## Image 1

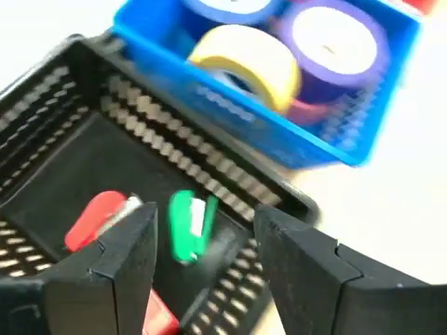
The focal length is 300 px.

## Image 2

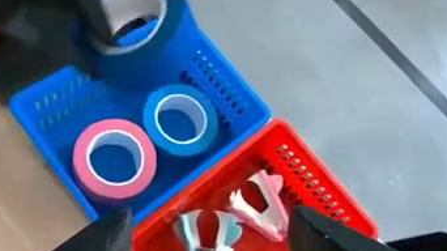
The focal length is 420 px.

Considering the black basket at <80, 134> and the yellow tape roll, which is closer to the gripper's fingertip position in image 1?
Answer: the yellow tape roll
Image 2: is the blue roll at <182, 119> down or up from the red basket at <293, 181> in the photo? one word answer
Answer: up
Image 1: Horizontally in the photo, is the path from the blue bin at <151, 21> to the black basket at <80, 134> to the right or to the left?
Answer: left
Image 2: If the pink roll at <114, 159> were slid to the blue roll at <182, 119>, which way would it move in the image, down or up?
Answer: up
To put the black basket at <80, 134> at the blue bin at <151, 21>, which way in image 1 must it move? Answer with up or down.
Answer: up
